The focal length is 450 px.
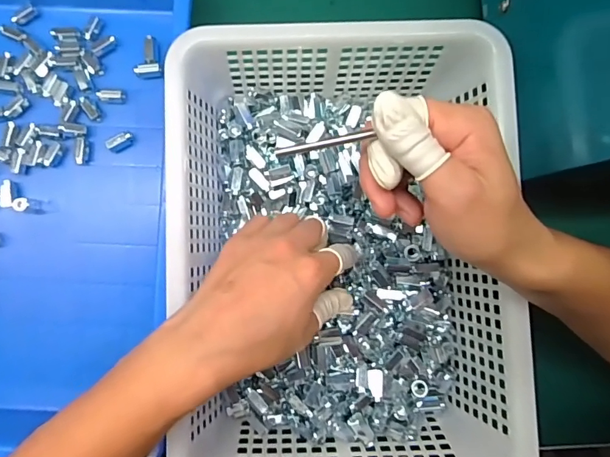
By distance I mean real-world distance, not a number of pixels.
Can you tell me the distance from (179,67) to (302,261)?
15.5 centimetres

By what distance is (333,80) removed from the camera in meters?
0.35

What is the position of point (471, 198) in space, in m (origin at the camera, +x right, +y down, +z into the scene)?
(0.076, -0.014, 0.215)

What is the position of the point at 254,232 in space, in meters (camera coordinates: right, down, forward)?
(-0.034, 0.002, 0.304)

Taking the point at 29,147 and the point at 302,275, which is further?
the point at 29,147

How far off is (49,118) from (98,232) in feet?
0.34

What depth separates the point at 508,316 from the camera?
31.2cm

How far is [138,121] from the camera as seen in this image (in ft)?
1.24

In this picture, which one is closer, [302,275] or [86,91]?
[302,275]

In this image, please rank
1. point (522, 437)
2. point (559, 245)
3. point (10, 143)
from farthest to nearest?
point (10, 143), point (522, 437), point (559, 245)

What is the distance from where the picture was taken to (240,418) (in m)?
0.37

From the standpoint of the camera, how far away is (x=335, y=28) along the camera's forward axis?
306mm

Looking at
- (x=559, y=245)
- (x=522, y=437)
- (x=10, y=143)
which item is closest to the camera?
(x=559, y=245)

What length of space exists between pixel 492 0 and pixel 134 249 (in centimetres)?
35.2

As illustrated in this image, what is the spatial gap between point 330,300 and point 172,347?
117mm

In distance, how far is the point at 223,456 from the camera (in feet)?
1.08

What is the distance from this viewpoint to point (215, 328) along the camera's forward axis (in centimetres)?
26.1

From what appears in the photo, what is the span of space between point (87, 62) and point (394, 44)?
0.25 meters

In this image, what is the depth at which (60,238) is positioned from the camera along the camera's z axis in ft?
1.22

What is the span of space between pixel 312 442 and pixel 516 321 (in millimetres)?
168

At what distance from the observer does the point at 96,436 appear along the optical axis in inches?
9.76

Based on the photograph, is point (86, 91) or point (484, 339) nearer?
point (484, 339)

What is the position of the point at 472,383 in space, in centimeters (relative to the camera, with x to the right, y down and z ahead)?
(12.2, 11.3, 35.0)
